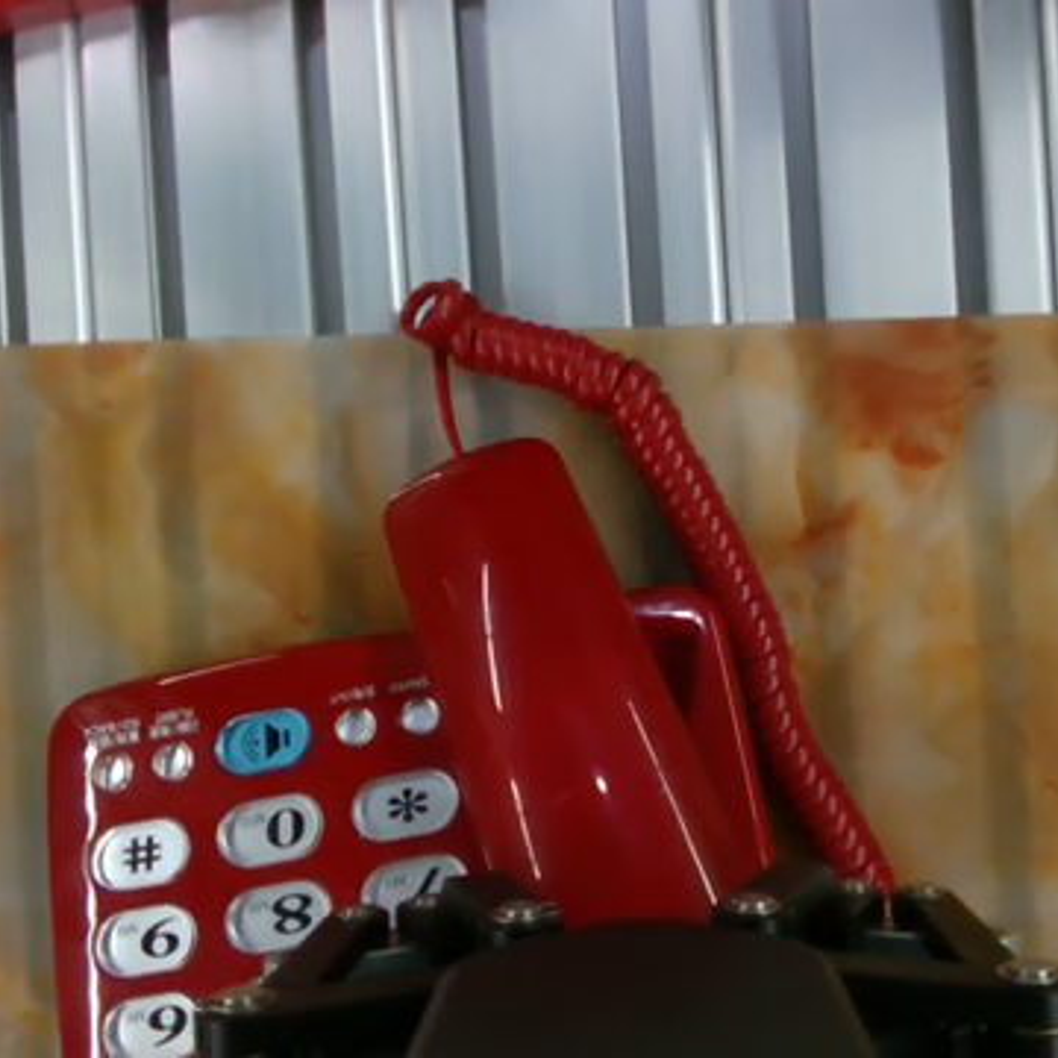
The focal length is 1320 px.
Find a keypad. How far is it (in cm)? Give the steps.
Location: (257, 853)
Edges: (218, 841), (321, 820)
Size in pixels = √((321 - 218)² + (841 - 820)²) = 105 px
True size ≈ 2.4 cm
Depth = focal length × true size / size in pixels = 1320 × 2.4 / 105 = 30.2 cm
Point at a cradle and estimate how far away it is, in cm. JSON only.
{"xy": [686, 653], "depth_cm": 30.4}
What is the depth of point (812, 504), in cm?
32.8
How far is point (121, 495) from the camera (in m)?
0.335
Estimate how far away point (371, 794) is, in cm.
29.8
